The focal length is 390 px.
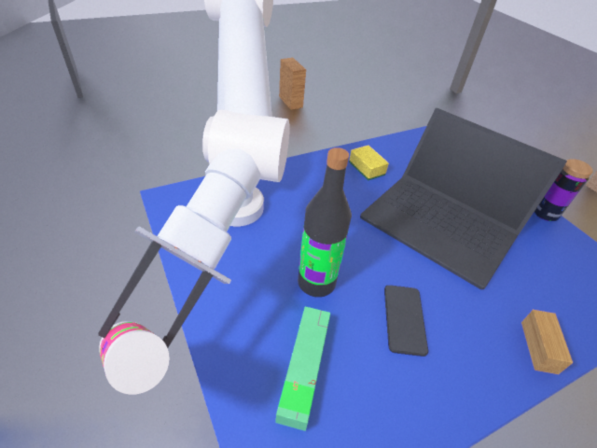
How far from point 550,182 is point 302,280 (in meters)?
0.57

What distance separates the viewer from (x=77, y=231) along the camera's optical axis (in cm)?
194.7

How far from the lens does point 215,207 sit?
494mm

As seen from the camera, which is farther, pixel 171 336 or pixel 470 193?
pixel 470 193

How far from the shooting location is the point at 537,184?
84.5cm

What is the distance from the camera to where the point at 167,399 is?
1.41 meters

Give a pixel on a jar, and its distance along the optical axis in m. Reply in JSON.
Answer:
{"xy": [563, 189], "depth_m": 0.876}

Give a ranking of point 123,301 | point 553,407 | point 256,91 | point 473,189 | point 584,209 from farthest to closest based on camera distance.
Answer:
point 584,209 > point 553,407 > point 473,189 > point 256,91 > point 123,301

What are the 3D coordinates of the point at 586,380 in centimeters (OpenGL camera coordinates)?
(115.9, -62.9, -157.3)

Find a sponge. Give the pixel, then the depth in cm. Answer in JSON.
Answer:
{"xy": [368, 162], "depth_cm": 99.6}

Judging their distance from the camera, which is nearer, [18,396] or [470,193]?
[470,193]

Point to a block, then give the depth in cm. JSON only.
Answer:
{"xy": [546, 342], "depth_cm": 65.6}

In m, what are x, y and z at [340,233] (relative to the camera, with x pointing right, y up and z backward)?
(0.068, -0.016, -0.628)

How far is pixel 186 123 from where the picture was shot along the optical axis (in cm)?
271.3

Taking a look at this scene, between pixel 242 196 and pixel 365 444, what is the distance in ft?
1.31

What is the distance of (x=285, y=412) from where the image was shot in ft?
1.83

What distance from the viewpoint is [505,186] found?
881 mm

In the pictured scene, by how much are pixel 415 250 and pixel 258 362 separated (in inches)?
16.19

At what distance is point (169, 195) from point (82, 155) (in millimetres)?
1815

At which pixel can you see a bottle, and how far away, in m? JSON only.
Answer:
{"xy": [326, 230], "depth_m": 0.614}

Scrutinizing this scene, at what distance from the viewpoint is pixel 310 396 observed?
0.58 m
